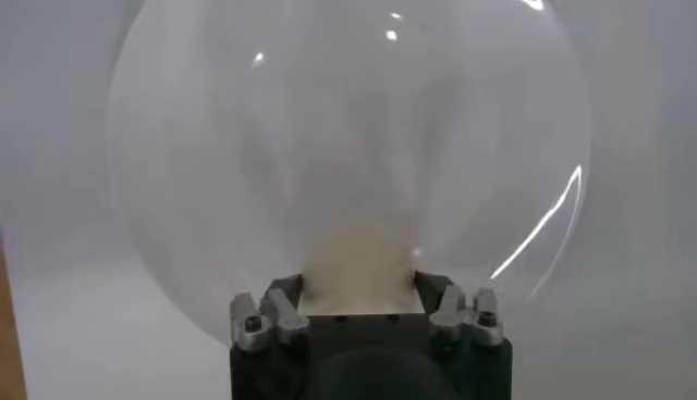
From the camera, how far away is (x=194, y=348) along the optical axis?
0.255 metres

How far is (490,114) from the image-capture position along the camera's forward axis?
0.823ft

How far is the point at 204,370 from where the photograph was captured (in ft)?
0.838

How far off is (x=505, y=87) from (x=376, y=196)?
117 millimetres

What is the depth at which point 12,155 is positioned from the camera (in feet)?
0.827

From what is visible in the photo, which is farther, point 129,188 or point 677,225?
point 677,225

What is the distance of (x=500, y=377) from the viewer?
0.439 ft

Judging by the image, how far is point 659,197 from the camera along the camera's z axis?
10.37 inches

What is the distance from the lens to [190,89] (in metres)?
0.240

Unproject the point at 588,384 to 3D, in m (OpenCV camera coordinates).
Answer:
(0.176, 0.131, 0.262)

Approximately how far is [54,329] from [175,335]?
8.6 centimetres

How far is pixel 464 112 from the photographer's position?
0.252 meters

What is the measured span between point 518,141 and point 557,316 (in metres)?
0.131

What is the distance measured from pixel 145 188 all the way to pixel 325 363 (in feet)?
0.575

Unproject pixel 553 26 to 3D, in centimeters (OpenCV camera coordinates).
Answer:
(13.5, -12.0, 23.6)

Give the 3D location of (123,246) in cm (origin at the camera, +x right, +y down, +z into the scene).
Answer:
(-16.3, 2.8, 25.4)

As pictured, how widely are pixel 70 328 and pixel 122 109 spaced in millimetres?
161

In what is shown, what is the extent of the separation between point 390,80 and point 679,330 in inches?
11.08

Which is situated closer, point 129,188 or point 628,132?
point 129,188

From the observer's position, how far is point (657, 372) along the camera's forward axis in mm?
263
